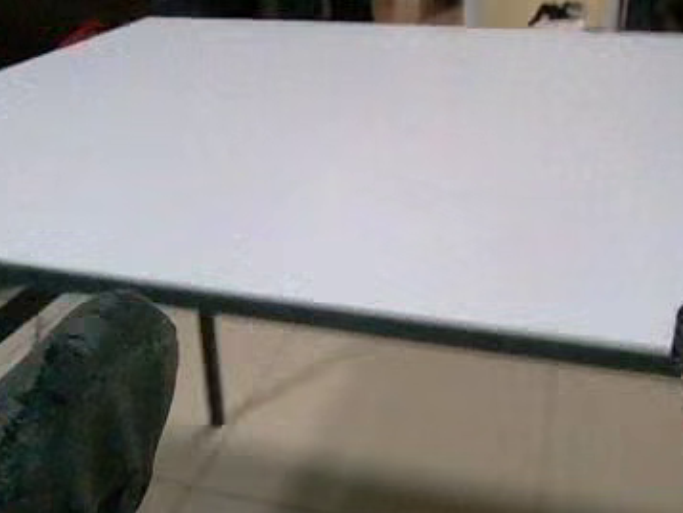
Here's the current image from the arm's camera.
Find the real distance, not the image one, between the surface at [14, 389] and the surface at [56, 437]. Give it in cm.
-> 0.6 centimetres
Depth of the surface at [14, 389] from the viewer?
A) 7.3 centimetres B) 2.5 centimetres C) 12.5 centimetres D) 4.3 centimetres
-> A) 7.3 centimetres
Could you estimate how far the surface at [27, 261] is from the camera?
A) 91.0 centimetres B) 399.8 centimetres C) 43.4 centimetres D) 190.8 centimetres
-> C) 43.4 centimetres
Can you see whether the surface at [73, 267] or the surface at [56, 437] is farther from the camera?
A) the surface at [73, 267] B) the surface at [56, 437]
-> A) the surface at [73, 267]
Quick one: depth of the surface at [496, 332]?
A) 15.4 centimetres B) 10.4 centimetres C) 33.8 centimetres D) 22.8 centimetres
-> C) 33.8 centimetres
